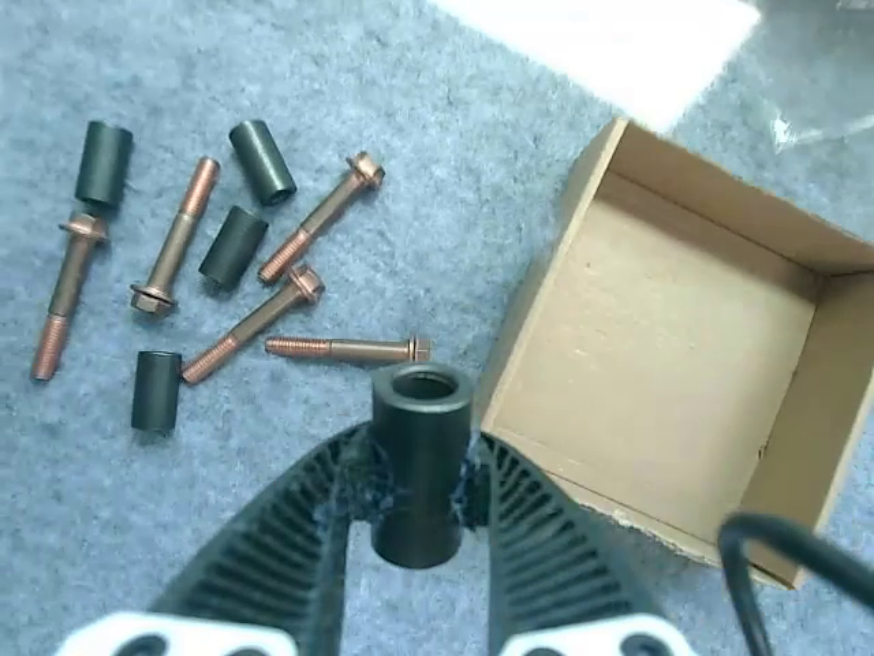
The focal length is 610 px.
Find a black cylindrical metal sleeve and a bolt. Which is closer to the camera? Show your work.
Black cylindrical metal sleeve: pixel (419, 429), depth ≈ 10.7 cm
Bolt: pixel (365, 174), depth ≈ 27.9 cm
Depths: 10.7 < 27.9
Closer to the camera: black cylindrical metal sleeve
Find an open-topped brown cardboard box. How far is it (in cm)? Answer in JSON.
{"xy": [680, 362], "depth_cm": 30.7}
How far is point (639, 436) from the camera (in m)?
0.304
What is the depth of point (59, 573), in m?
0.272
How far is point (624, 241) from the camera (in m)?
0.306
